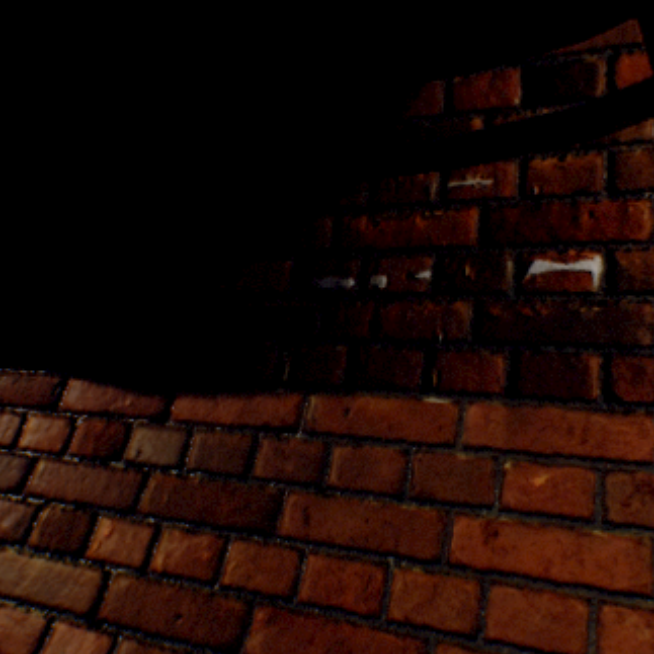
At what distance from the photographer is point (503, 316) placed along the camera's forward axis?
3.72 feet

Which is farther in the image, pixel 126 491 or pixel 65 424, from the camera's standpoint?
pixel 65 424

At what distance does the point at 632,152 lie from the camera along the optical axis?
1082mm

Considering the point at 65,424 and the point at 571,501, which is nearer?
the point at 571,501

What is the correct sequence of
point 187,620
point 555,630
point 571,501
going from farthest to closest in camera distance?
point 187,620 > point 571,501 > point 555,630

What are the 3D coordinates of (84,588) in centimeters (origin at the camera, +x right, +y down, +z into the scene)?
(-44, 48, 130)

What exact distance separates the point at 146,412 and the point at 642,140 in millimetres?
1121

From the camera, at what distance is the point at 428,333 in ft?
3.92

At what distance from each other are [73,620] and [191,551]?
25 cm

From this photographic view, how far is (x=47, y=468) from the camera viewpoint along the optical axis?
4.90ft

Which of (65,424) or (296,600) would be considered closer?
(296,600)

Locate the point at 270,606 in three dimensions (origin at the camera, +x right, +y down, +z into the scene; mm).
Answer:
(-86, 458, 1126)

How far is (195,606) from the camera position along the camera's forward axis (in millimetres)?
1186

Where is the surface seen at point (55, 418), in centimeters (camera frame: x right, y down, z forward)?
(-60, 20, 155)

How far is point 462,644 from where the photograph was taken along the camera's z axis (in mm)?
968

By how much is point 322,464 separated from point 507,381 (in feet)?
1.20

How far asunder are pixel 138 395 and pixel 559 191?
971 millimetres

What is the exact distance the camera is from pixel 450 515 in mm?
1062

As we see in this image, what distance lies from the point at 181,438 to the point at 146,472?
9 cm

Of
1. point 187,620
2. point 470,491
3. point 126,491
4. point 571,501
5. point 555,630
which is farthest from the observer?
point 126,491

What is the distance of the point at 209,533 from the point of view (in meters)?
1.24

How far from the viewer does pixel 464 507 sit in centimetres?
106

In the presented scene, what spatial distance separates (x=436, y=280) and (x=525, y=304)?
0.18 m
